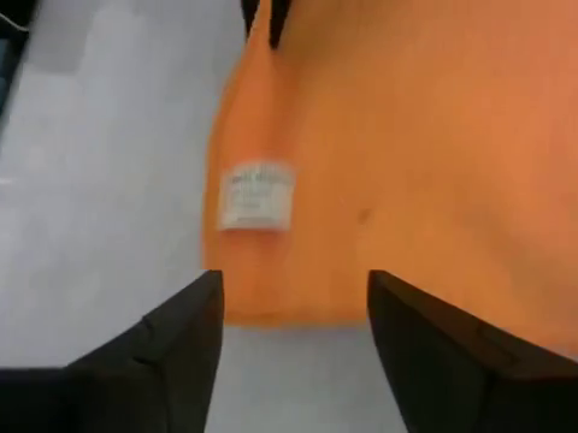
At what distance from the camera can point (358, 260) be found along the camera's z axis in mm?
148

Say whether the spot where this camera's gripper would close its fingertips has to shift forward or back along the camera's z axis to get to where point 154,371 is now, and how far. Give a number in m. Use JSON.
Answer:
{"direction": "back", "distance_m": 0.053}

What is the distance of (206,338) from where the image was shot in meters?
0.08

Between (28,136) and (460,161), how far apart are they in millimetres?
206

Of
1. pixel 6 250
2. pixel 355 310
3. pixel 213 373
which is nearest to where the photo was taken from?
pixel 213 373

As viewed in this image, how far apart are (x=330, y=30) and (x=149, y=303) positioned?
14.0 cm

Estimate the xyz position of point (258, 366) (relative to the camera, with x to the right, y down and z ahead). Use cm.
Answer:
(-1.2, 5.8, 15.0)

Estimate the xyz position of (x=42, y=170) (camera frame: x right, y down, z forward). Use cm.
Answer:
(-12.4, -2.3, 18.8)

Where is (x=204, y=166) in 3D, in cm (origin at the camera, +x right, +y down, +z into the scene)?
(-3.8, -2.2, 17.1)

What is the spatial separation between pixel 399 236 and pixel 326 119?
0.06 metres

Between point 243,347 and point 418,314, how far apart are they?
0.09m

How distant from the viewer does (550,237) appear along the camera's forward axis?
0.14m

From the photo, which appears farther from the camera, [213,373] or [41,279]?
[41,279]

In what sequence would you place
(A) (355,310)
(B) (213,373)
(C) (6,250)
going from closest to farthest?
(B) (213,373) < (A) (355,310) < (C) (6,250)

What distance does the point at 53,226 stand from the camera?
0.18 meters

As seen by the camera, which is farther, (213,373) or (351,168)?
(351,168)

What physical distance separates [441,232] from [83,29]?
20.4 centimetres

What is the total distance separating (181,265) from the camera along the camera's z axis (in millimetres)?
164

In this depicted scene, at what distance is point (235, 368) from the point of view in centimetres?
15.1

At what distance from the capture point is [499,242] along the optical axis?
0.14 m

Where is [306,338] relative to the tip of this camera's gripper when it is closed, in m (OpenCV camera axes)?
(0.004, 0.027, 0.039)

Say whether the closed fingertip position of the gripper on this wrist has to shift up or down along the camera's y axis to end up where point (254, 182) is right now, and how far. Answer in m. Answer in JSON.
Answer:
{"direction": "up", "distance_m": 0.031}

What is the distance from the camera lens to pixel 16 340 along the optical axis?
0.17 metres

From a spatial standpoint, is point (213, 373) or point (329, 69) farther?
point (329, 69)

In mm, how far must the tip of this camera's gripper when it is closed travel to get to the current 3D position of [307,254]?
41

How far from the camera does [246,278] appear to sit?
0.474ft
